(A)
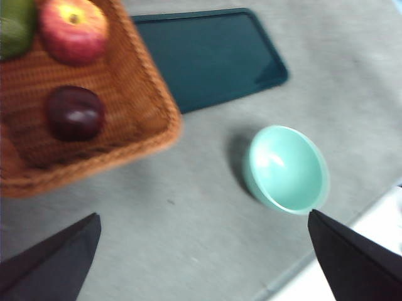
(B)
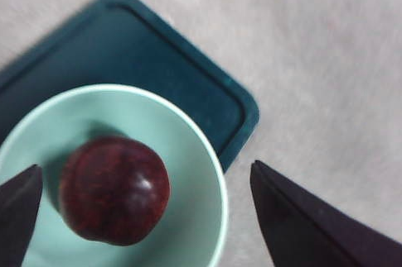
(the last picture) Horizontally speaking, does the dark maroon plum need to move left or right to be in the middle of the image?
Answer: Right.
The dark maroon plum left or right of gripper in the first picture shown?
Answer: Left.
